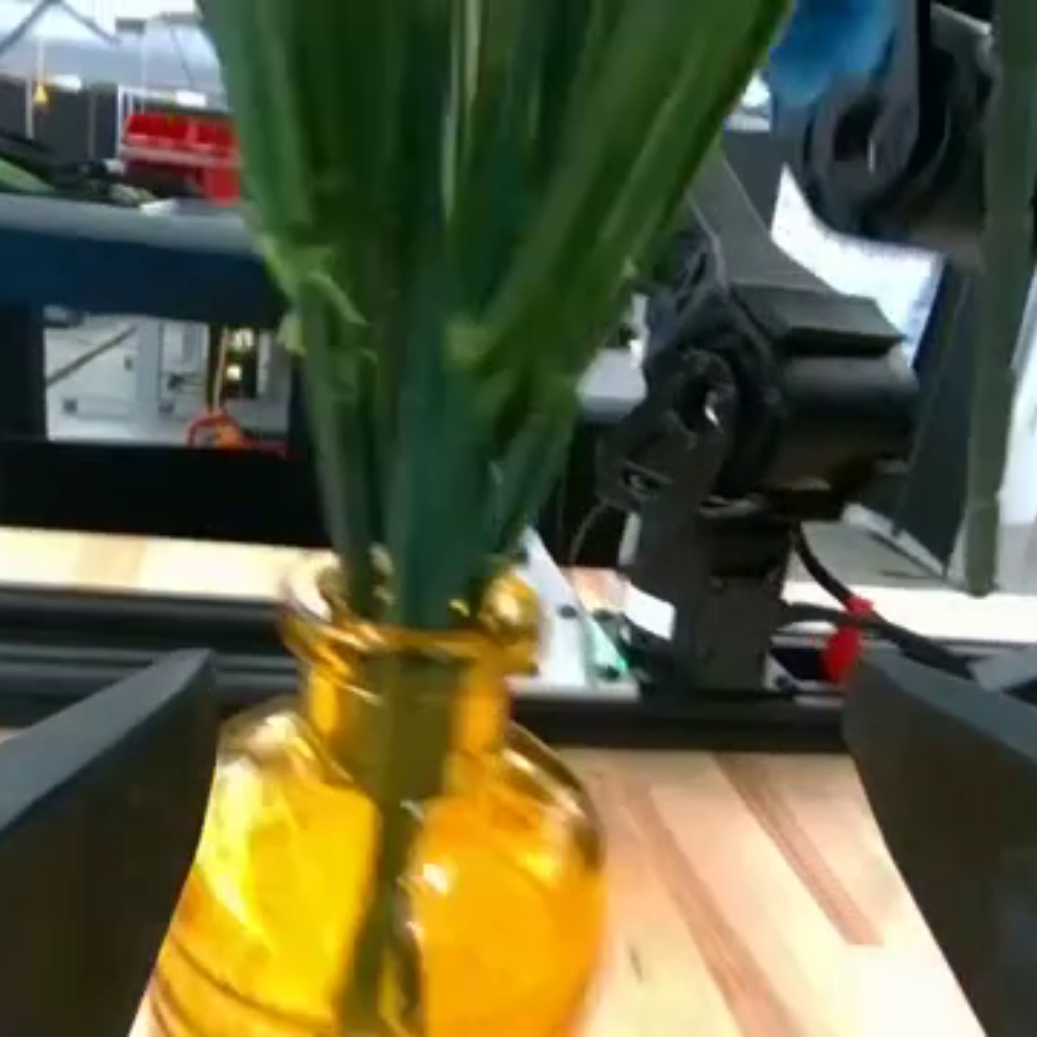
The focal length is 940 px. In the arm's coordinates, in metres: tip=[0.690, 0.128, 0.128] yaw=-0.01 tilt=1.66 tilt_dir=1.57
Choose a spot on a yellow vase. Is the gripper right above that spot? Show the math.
Yellow vase: pixel (393, 848)
Where the gripper would land: (522, 829)
Offset right in the image ≈ -0.015 m
Offset up in the image ≈ -0.003 m
Image right, in the arm's axes = (cos(yaw), sin(yaw)) = (cos(-0.01), sin(-0.01)) = (1.000, -0.010)
Image up, in the arm's axes = (-sin(yaw), cos(yaw)) = (0.010, 1.000)
Move = offset right · image right + offset up · image up = -0.015 · (1.000, -0.010) + (-0.003) · (0.010, 1.000) = (-0.015, -0.003) m
Target = tip + move = (0.690, 0.128) + (-0.015, -0.003) = (0.675, 0.125) m
Distance to move = √((-0.015)² + (-0.003)²) = 0.015 m
Lined up (within 0.02 m)? 0.015 < 0.02, so yes
